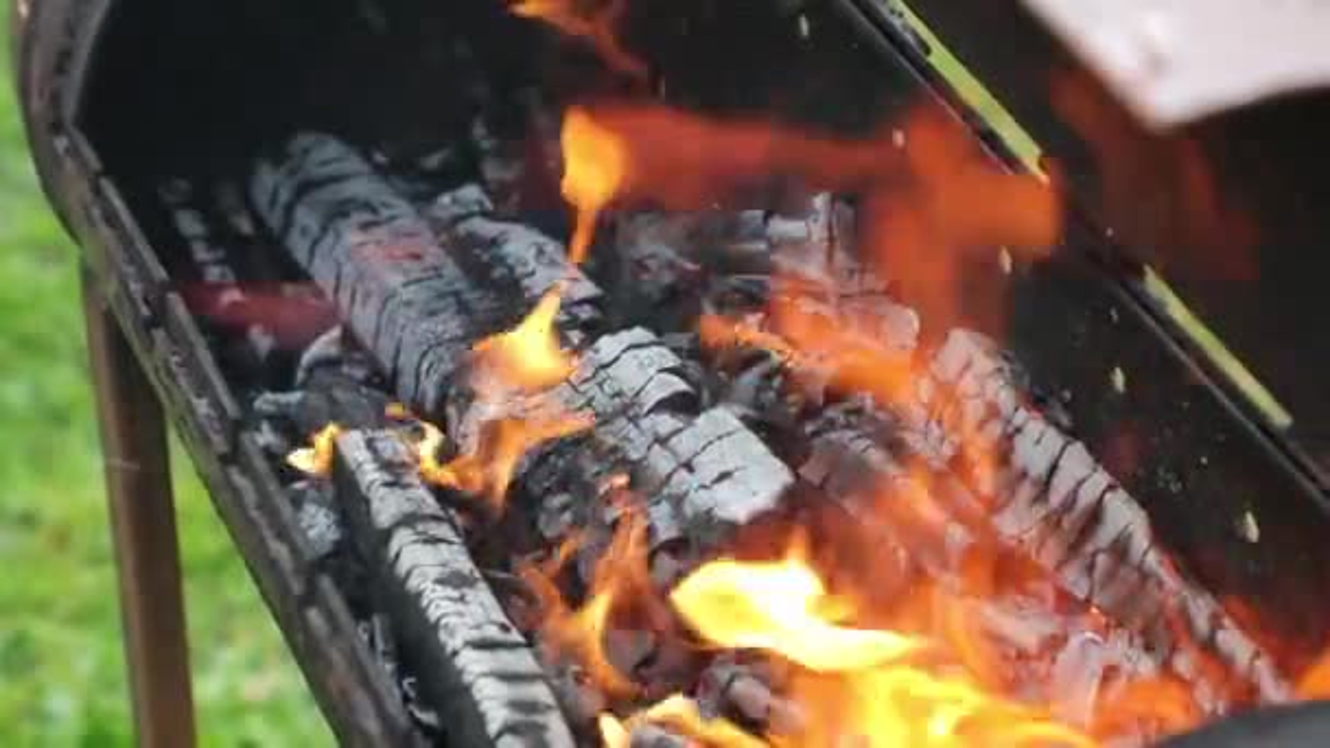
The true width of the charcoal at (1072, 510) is 5.1cm.
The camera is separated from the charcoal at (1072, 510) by 160.8cm.
